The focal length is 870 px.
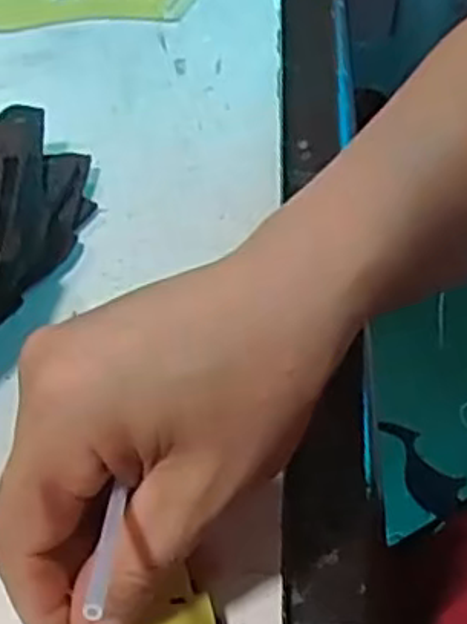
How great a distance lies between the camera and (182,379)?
217 millimetres

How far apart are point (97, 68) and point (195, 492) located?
0.862 ft

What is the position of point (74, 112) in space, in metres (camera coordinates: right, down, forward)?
(-0.071, -0.086, 0.397)

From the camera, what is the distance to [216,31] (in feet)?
1.46

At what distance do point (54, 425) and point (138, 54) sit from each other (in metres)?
0.27

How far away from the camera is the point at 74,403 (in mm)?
212

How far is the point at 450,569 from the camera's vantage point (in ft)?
1.29

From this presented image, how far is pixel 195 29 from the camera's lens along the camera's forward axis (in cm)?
44.4

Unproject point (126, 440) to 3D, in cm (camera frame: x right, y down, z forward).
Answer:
(-2.7, 3.2, 21.3)

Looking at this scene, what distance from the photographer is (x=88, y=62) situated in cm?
42.6

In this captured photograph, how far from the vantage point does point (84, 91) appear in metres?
0.41

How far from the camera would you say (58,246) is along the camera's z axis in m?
0.34

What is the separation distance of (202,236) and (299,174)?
60 millimetres

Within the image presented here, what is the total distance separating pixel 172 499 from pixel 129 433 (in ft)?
0.07

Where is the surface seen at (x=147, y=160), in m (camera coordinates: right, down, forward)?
(-0.037, -0.063, 0.385)

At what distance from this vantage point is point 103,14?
1.497 feet

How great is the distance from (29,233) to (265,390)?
0.13m
